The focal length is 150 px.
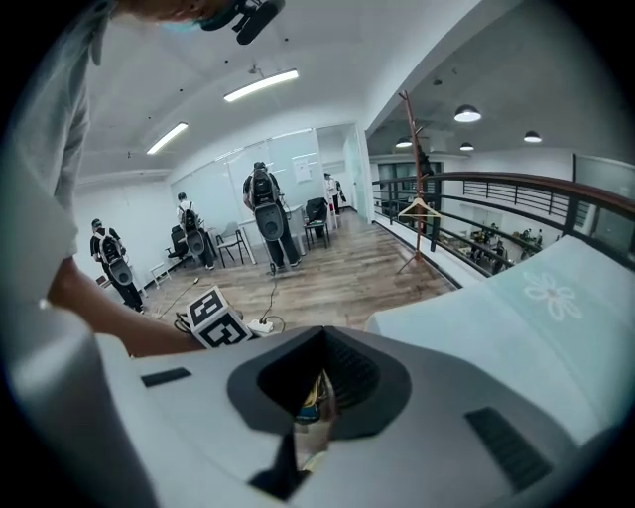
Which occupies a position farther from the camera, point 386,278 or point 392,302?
point 386,278

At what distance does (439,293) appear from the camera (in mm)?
1104

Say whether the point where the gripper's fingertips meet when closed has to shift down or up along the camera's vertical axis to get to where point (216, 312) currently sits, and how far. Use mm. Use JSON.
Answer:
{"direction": "down", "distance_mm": 29}

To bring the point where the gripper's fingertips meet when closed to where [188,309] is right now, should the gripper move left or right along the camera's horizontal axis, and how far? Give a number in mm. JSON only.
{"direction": "left", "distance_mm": 209}

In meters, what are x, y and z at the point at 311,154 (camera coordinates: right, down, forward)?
(-0.261, -2.087, 2.867)

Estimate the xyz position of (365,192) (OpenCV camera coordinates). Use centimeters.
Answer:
(95.6, -133.3, 319.2)

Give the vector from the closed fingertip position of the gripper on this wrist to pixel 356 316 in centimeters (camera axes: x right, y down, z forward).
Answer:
(27.1, 45.5, 101.2)

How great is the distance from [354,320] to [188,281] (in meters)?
3.08

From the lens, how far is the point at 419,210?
118.4 centimetres

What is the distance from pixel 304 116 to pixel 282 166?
117.8cm

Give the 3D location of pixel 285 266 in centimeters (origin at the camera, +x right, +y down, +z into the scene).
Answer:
(-56.0, 21.4, 216.5)

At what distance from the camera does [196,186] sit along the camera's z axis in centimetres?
292.5

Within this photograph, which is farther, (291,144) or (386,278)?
(291,144)

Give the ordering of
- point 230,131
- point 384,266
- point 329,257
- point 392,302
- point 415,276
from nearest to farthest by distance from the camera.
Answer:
point 392,302
point 415,276
point 384,266
point 329,257
point 230,131

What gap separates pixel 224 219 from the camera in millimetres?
3250

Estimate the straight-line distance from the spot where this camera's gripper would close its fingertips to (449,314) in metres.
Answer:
0.22

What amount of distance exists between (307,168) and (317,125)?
961 mm

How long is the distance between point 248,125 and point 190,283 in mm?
3473

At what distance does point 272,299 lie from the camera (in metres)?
1.50

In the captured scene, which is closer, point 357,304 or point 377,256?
point 357,304

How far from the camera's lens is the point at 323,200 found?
2566 mm

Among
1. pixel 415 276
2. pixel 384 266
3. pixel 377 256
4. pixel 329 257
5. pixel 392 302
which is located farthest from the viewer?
pixel 329 257

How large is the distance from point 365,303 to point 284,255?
4.697 feet

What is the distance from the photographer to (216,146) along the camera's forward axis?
265.7cm

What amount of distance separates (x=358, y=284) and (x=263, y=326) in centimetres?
97.7

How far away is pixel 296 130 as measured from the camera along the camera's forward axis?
263.6cm

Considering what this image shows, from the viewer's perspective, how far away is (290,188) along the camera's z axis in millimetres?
3083
